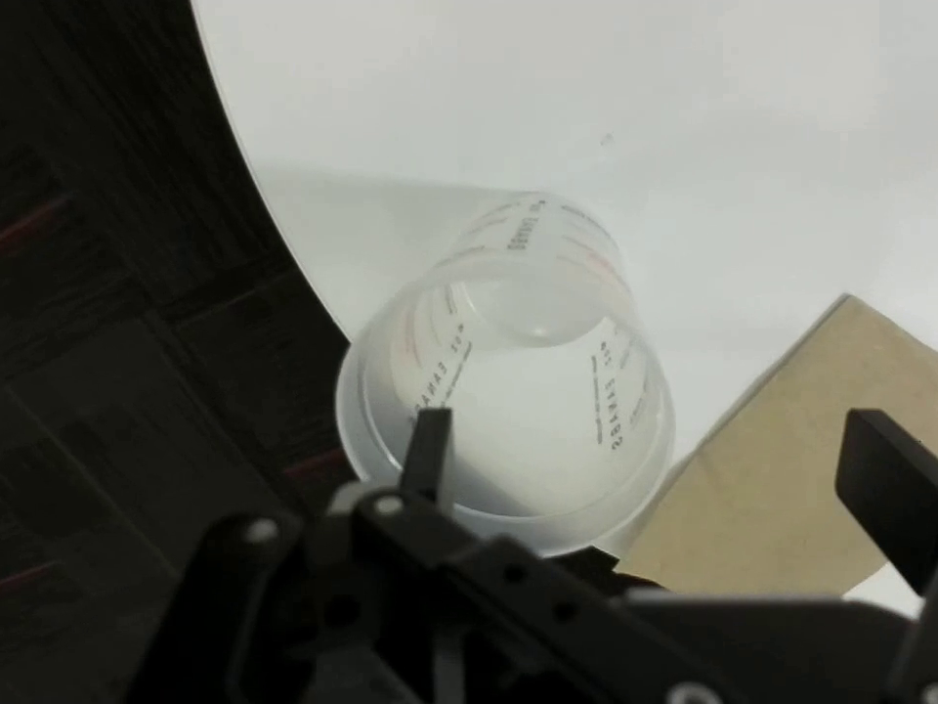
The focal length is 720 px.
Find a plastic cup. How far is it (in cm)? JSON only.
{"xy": [506, 340], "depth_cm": 30.3}
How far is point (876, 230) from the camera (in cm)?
26.6
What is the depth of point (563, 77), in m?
0.25
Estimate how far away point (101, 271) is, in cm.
119.1
